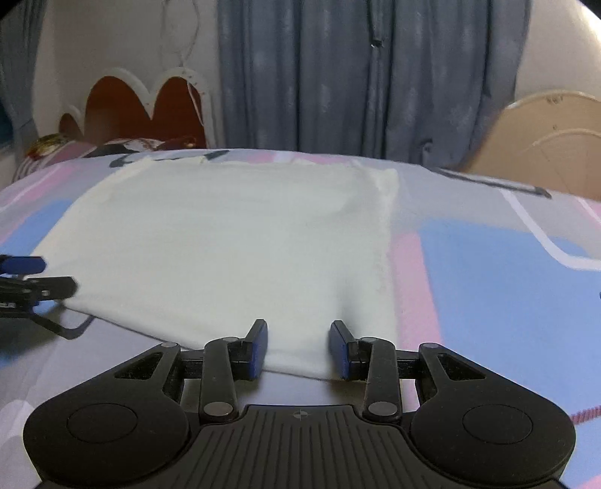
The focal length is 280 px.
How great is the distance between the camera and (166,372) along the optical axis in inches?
2.63

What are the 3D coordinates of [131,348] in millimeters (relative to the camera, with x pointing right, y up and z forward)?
(-100, -51, 136)

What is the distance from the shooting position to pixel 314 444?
0.046 metres

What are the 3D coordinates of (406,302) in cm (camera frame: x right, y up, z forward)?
(6.5, -2.6, 16.3)

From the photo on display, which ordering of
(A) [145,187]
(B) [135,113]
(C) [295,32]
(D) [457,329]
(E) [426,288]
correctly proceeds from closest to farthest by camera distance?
(D) [457,329], (E) [426,288], (A) [145,187], (C) [295,32], (B) [135,113]

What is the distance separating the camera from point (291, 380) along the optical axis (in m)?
0.118

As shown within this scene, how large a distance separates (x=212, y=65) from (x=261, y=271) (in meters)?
1.360

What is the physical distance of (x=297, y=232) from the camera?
0.195m

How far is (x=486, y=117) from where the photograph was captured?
0.833m

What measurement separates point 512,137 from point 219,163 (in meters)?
1.264

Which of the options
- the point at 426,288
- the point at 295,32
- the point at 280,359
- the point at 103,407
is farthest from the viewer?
the point at 295,32

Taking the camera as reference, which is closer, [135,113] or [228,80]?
[228,80]

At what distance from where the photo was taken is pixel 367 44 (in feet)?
2.870

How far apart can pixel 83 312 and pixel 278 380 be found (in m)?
0.154

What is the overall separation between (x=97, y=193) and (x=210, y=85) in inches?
44.54

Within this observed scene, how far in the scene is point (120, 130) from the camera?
125.2 centimetres

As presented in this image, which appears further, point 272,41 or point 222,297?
point 272,41

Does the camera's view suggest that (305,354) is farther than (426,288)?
No

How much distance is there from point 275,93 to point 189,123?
487 millimetres

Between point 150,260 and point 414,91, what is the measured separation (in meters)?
1.130

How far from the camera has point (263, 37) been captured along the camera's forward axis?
87.4 cm

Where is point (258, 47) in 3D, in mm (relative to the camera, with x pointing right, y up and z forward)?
(-179, 880, 903)

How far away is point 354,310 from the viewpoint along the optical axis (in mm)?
143
